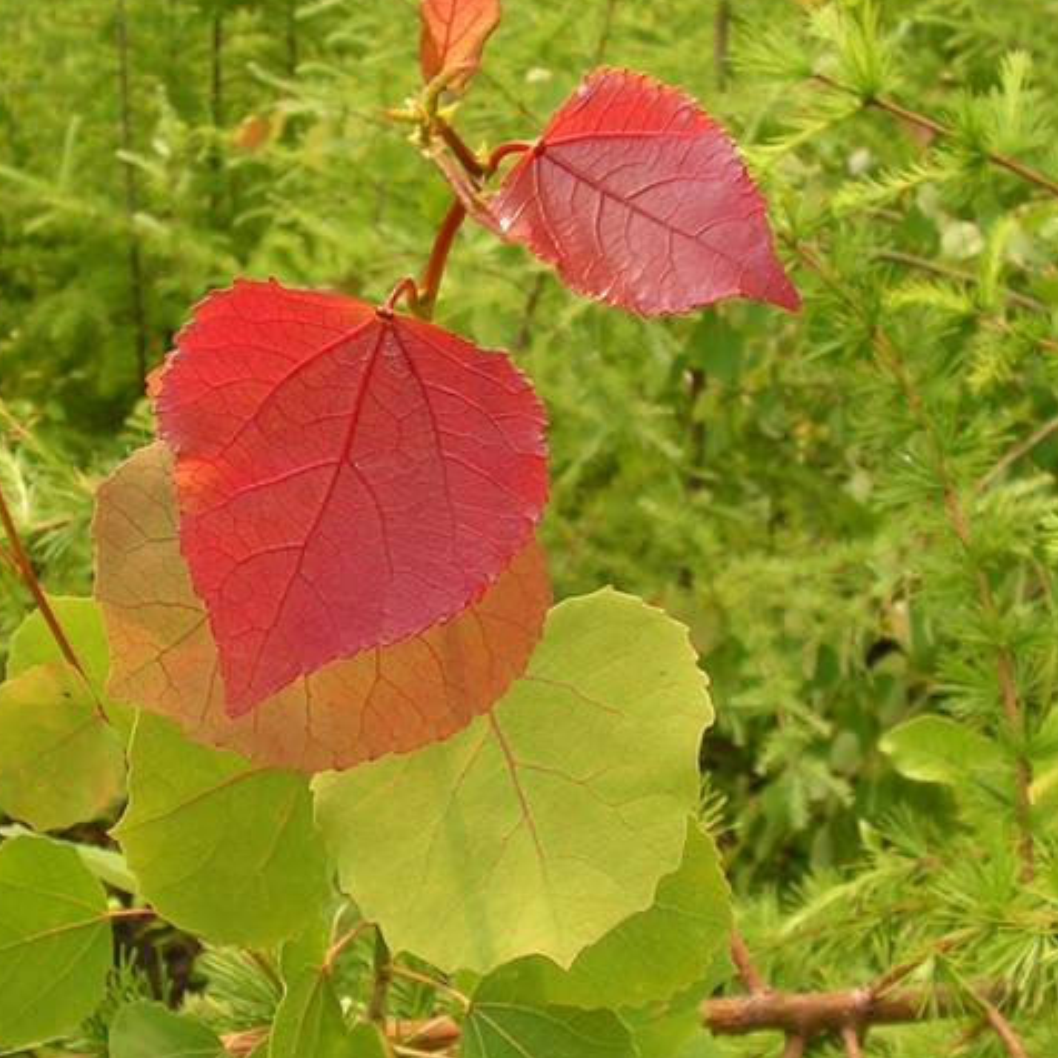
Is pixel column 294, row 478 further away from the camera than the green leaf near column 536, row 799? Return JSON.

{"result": false}

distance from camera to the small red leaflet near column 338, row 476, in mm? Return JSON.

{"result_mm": 279}

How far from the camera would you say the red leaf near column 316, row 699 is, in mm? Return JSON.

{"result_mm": 304}

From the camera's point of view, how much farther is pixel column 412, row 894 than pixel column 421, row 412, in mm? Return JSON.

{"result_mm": 48}

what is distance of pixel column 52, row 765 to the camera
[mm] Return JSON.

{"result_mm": 379}

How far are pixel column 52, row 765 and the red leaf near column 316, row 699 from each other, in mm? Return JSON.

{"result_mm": 88}

